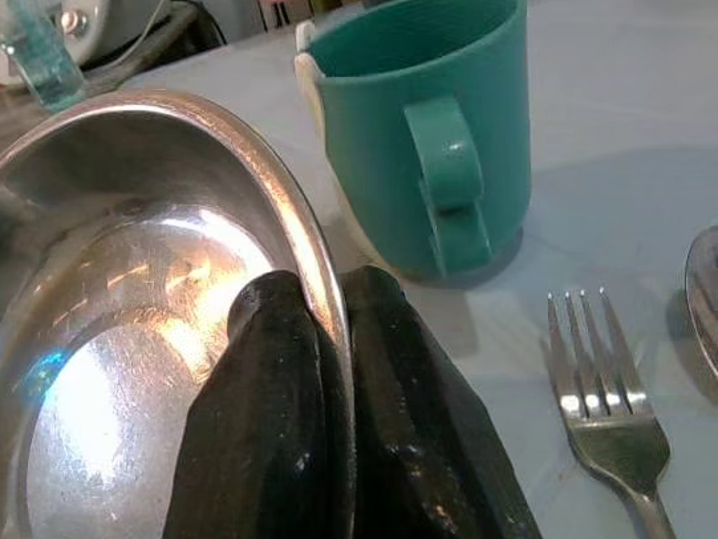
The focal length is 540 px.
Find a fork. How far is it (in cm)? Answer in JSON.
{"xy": [613, 434], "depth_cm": 13.7}
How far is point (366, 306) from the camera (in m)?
0.078
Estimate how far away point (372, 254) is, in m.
0.221
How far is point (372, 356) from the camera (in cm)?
7.0
